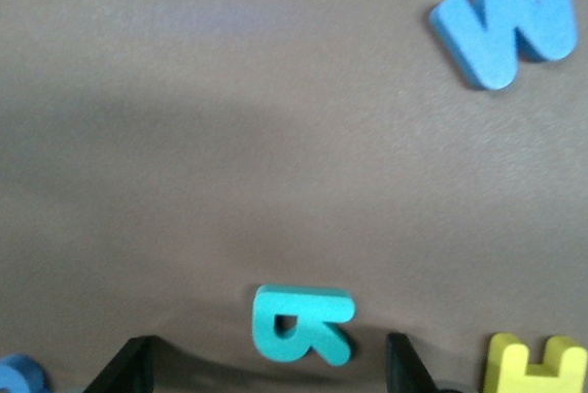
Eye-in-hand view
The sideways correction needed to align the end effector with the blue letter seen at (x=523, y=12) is 8cm to the right.
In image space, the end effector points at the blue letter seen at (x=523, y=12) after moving up.
